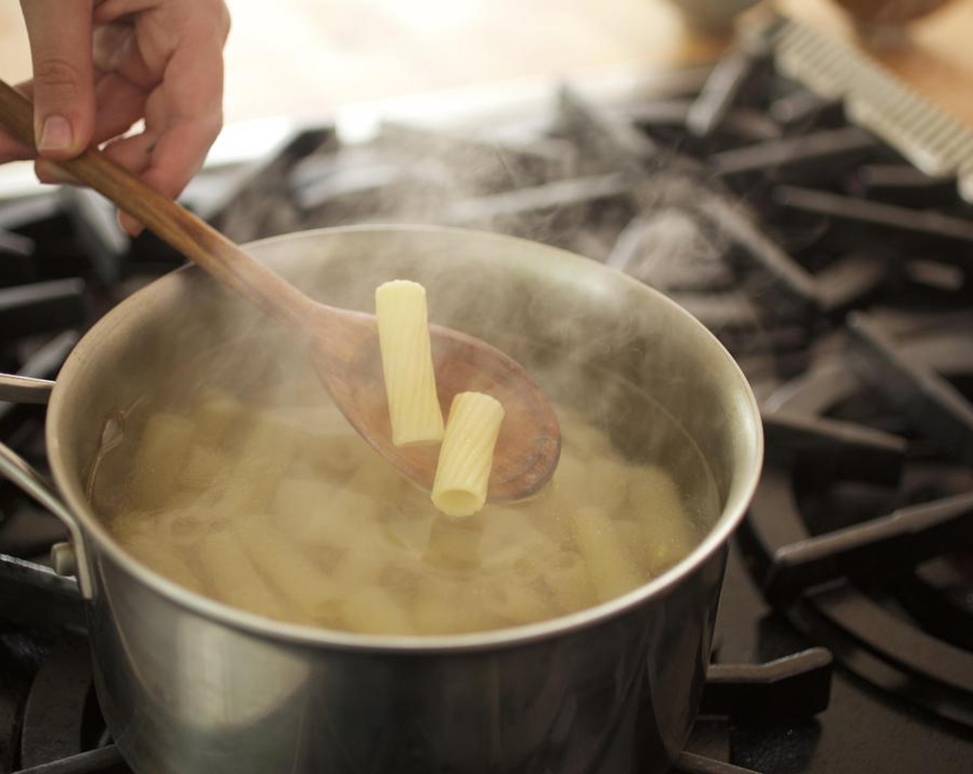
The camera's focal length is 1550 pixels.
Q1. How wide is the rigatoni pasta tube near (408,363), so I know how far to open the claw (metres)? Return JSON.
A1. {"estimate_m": 0.018}

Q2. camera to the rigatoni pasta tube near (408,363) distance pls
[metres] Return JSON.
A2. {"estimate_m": 0.565}

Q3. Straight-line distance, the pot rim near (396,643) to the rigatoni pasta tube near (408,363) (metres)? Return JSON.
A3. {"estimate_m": 0.167}

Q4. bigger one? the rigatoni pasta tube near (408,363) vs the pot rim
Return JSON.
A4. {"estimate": "pot rim"}

